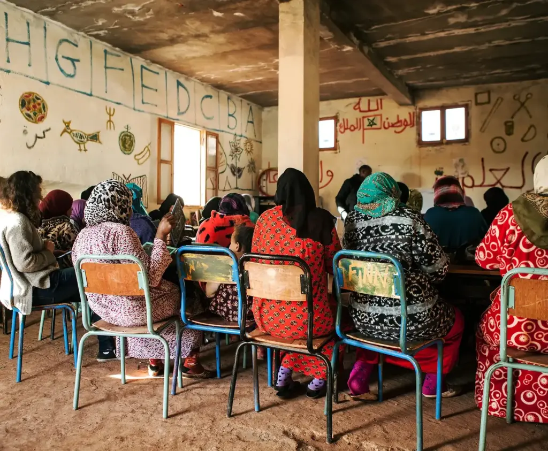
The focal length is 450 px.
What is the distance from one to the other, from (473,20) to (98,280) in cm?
492

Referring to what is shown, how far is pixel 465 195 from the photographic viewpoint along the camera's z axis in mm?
7816

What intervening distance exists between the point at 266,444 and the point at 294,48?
309 cm

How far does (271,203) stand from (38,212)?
233 inches

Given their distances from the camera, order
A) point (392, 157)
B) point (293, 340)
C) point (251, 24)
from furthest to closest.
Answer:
point (392, 157) → point (251, 24) → point (293, 340)

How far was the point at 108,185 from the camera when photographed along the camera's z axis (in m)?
2.35

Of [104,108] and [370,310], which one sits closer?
[370,310]

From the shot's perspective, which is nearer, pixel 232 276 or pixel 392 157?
pixel 232 276

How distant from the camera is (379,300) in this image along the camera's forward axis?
2020mm

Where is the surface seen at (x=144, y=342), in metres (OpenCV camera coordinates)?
(-0.76, 0.68, 2.62)

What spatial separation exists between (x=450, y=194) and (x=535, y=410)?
1.71 metres

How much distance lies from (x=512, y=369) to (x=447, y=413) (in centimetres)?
37

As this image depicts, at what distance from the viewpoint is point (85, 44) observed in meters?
5.41

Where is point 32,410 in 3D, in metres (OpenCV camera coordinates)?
(-1.20, 0.92, 2.23)

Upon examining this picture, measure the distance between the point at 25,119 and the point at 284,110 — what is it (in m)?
2.83

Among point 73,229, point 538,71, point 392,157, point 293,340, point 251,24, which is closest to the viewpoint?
point 293,340

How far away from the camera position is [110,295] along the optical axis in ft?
7.06

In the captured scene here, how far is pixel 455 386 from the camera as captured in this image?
2447mm

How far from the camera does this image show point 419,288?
2018 millimetres

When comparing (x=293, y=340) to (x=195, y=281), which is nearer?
(x=293, y=340)

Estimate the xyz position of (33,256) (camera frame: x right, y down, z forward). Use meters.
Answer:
(-1.43, 0.18, 2.66)

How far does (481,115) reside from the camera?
7.65 metres

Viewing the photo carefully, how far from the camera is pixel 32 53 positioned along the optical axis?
4746mm
